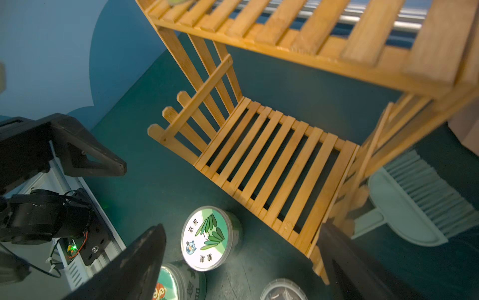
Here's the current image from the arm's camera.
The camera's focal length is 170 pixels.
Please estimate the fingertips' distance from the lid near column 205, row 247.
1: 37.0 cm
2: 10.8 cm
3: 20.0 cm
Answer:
3: 20.0 cm
